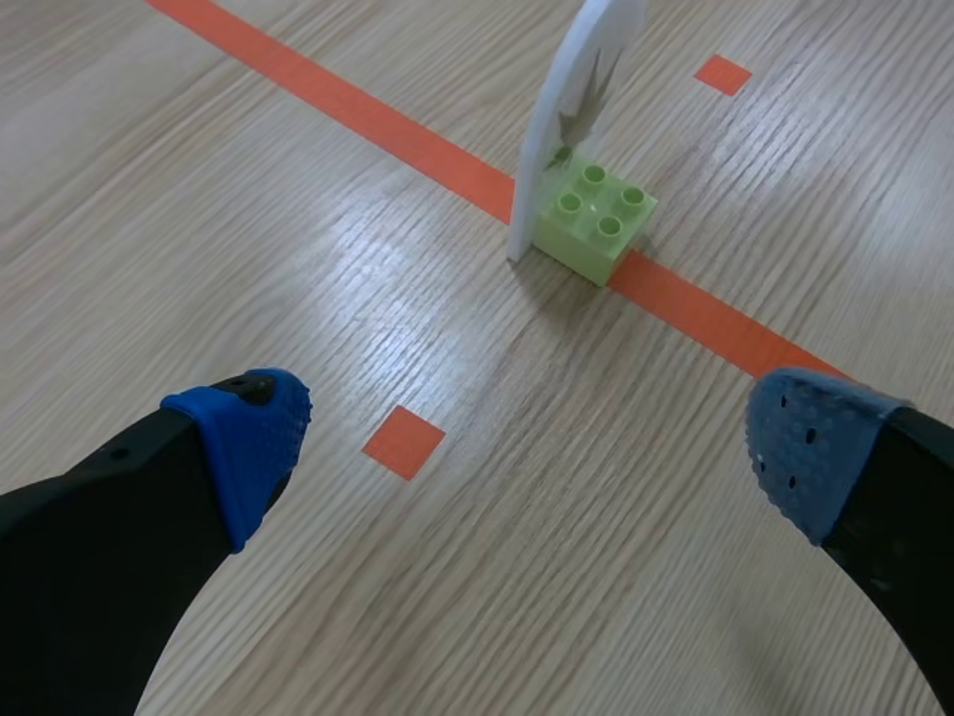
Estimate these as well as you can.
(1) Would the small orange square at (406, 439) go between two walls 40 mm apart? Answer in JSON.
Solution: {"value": true}
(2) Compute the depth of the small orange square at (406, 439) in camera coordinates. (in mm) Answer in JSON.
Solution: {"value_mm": 193}
